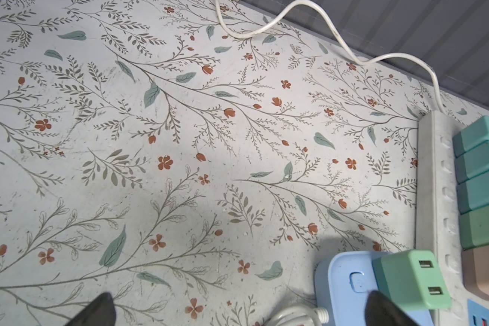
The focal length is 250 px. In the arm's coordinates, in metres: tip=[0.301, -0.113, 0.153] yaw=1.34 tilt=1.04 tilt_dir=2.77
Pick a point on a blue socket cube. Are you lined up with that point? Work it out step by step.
Blue socket cube: at (488, 192)
Where the gripper would land, going straight down: (197, 322)
Error right in the picture ~ 0.291 m
Error up in the picture ~ 0.107 m
Picture right, in the arm's axes = (cos(yaw), sin(yaw)) = (cos(1.34), sin(1.34)) = (0.229, 0.973)
Picture up, in the arm's axes = (-sin(yaw), cos(yaw)) = (-0.973, 0.229)
Move = error right * picture right + error up * picture up = 0.291 * (0.229, 0.973) + 0.107 * (-0.973, 0.229) = (-0.037, 0.308) m
New position = tip + move = (0.301, -0.113) + (-0.037, 0.308) = (0.264, 0.195) m
Distance to move = sqrt((-0.037)**2 + 0.308**2) = 0.310 m
Lined up (within 0.02 m)? 0.310 >= 0.02, so no
